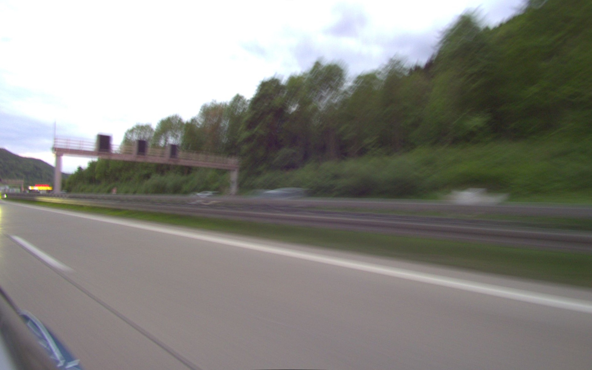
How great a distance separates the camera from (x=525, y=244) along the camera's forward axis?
17.3ft

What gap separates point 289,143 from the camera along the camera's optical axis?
54.8 metres

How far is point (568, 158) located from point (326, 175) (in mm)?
24500

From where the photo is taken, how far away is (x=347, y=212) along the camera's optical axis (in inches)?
432

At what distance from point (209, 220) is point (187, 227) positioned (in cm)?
91

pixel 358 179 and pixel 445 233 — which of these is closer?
pixel 445 233

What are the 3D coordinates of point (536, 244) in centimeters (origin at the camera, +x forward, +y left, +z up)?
(518, -413, -99)

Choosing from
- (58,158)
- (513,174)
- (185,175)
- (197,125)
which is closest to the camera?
(513,174)

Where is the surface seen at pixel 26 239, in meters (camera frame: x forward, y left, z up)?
(9.20, 7.93, -1.61)

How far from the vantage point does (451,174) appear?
103ft

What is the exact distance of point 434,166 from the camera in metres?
34.0

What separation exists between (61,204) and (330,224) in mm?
28599

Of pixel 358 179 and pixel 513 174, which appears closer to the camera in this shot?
pixel 513 174

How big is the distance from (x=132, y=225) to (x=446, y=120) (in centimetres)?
4270

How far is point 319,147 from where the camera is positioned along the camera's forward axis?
6177 cm

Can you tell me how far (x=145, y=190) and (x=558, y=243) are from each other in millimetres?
77958

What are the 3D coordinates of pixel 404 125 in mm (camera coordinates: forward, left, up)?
(45671, -16838, 8485)

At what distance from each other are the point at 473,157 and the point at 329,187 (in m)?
15.9

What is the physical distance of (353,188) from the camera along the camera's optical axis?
37.0 metres

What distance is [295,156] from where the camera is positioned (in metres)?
50.1

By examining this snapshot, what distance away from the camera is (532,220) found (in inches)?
270

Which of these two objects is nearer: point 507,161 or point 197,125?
point 507,161

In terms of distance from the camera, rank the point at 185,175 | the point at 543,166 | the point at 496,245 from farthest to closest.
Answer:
the point at 185,175
the point at 543,166
the point at 496,245
